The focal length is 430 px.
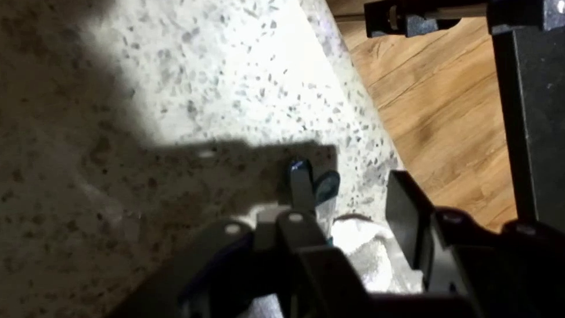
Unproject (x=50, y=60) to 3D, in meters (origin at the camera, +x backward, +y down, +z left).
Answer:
(-0.150, -0.035, 0.083)

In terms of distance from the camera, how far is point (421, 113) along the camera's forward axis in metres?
1.301

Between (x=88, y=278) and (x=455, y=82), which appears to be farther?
(x=455, y=82)

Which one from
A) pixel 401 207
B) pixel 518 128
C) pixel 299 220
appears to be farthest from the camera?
pixel 518 128

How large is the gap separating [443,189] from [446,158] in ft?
0.351

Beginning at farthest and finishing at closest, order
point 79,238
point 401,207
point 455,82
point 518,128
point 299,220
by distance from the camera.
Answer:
point 455,82
point 518,128
point 79,238
point 401,207
point 299,220

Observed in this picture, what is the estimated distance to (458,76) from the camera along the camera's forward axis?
4.259 ft

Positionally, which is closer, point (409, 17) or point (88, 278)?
point (88, 278)

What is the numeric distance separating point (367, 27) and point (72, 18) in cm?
19.0

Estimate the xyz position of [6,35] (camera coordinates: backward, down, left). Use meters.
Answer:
(-0.143, -0.043, 0.095)

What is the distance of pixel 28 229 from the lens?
0.539 ft

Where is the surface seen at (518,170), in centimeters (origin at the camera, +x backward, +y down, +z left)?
(-25.6, 0.6, -13.9)

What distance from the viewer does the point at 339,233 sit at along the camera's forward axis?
20.7 centimetres

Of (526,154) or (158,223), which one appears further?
(526,154)

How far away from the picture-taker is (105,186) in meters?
0.169

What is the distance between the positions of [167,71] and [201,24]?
22 millimetres

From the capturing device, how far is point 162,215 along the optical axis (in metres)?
0.180

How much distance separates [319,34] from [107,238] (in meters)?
0.122

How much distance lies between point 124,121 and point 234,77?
47 millimetres

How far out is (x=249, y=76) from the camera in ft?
0.571

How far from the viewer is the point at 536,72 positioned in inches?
9.05

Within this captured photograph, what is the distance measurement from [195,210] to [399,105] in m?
1.164

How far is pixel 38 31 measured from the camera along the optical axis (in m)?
0.146
